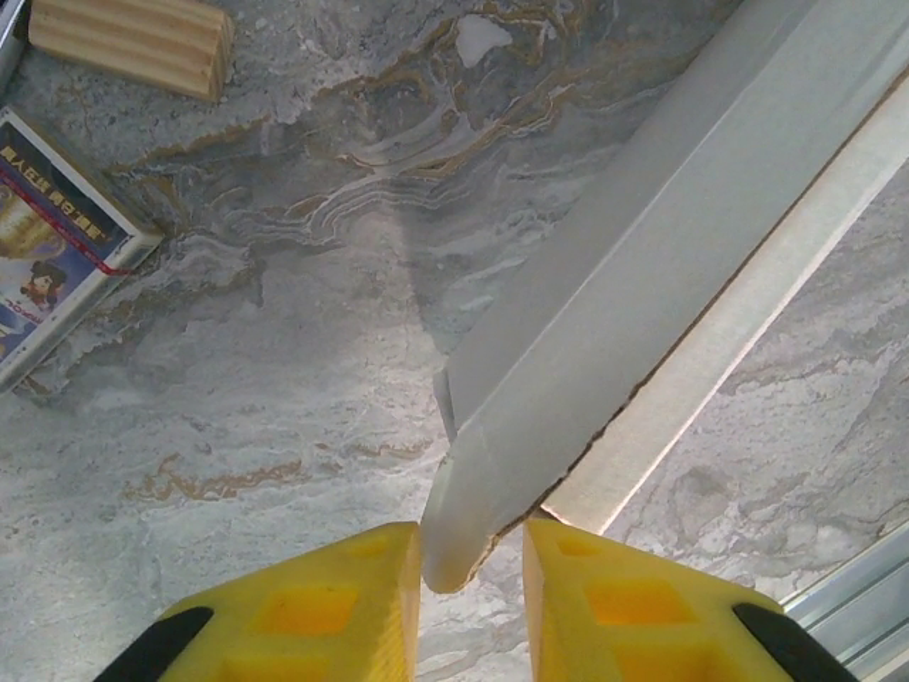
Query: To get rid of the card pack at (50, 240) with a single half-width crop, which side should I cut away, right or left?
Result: Left.
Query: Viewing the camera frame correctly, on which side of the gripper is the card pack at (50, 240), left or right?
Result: Left.
